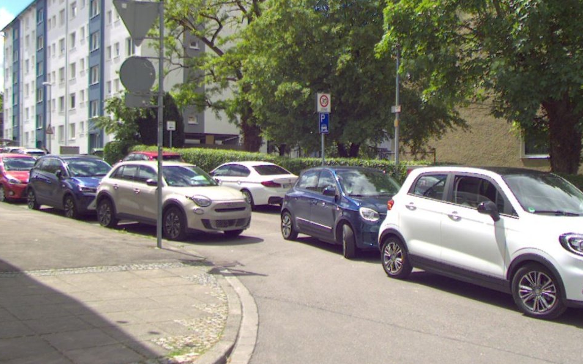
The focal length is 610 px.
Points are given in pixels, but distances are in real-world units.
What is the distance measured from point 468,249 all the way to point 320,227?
4.35 metres

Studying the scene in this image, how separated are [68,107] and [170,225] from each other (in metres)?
46.0

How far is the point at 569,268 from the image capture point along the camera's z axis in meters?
6.24

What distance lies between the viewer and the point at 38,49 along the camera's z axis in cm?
6113

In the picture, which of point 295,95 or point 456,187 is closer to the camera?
point 456,187

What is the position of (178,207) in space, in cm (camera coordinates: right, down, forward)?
(-225, 49, 1202)

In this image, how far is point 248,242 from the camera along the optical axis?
38.6 ft

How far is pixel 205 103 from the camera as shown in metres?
38.4

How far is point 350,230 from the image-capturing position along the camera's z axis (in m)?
10.3

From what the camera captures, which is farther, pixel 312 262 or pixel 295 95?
pixel 295 95

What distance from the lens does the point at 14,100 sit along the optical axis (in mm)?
75518

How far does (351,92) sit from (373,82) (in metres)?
0.88

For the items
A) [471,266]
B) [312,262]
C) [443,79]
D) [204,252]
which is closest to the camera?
[471,266]

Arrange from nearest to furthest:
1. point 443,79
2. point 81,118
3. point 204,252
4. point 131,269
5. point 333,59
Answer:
point 131,269 < point 204,252 < point 443,79 < point 333,59 < point 81,118

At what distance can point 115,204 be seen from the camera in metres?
13.5

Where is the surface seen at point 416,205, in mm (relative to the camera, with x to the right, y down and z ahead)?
(1679, 300, 8302)

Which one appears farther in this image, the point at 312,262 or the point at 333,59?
the point at 333,59

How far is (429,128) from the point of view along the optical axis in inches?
1118

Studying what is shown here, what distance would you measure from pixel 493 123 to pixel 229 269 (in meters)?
22.6

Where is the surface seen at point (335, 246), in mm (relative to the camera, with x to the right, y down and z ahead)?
(813, 1160, 11375)

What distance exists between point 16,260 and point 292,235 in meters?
6.02

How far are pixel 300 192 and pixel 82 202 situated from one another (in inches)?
238

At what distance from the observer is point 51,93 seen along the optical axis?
58.6 meters
